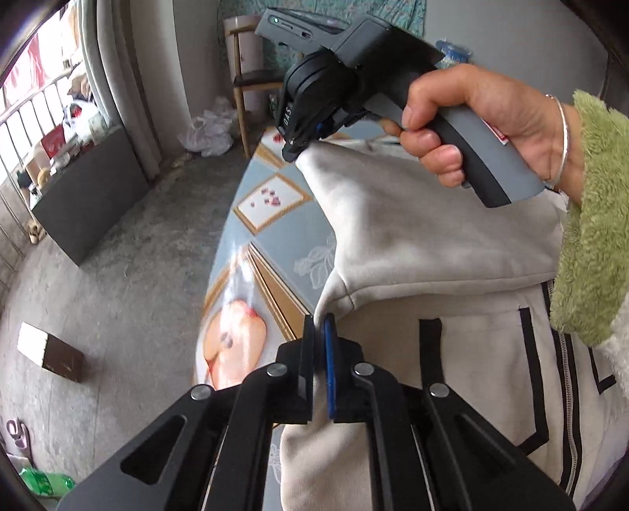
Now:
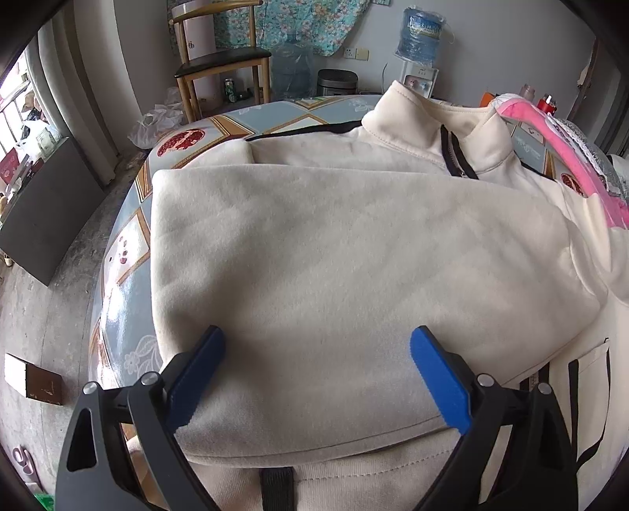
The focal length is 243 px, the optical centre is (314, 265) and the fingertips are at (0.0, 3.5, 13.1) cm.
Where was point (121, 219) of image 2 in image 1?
[253, 180]
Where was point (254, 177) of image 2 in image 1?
[380, 154]
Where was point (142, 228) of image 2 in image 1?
[288, 184]
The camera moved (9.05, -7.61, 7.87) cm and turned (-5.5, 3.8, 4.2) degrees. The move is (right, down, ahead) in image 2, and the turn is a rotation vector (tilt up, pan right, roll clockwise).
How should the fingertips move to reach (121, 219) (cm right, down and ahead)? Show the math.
Match in image 1: (253, 180)
Lens distortion: too large to triangulate
Estimated depth ≈ 18.1 cm
Right of the camera ≈ -19.2 cm
Down from the camera ≈ -4.6 cm
Offset = (right, down, depth) − fingertips = (-19.2, -4.6, 18.1) − (0.0, 3.5, 13.1) = (-19.2, -8.1, 5.0) cm
Between the fingers? no
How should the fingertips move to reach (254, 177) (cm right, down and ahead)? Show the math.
Match in image 1: (380, 154)
Lens distortion: too large to triangulate
Estimated depth ≈ 15.1 cm
Right of the camera ≈ -4.1 cm
Down from the camera ≈ -5.9 cm
Offset = (right, down, depth) − fingertips = (-4.1, -5.9, 15.1) − (0.0, 3.5, 13.1) = (-4.1, -9.4, 2.0) cm
Between the fingers? no
